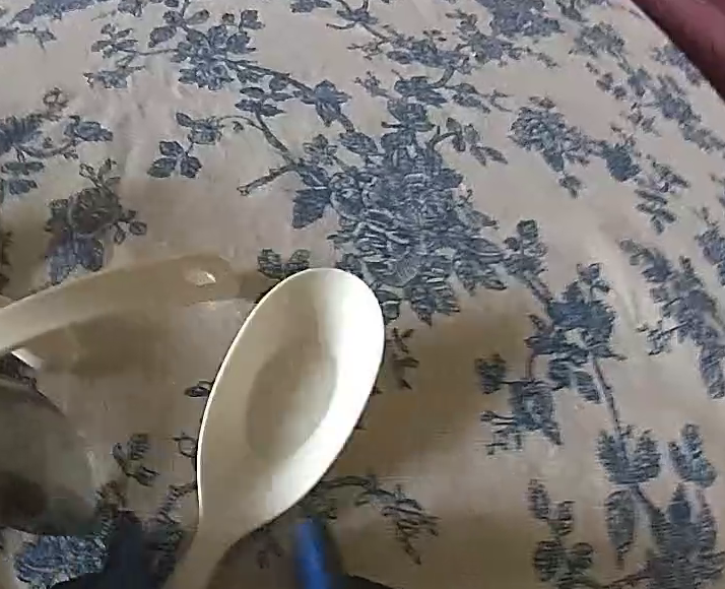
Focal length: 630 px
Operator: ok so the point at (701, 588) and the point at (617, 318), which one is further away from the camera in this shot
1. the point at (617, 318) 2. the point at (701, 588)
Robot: 1. the point at (617, 318)
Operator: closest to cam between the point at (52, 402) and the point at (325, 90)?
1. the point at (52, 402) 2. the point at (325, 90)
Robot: 1. the point at (52, 402)
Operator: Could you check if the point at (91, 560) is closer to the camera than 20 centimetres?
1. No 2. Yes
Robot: 2. Yes
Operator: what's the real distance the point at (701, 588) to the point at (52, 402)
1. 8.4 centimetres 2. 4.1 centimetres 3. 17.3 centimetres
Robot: 3. 17.3 centimetres
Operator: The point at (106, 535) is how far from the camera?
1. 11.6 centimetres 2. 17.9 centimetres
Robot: 1. 11.6 centimetres
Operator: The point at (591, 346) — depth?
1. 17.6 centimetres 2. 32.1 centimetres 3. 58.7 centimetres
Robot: 1. 17.6 centimetres
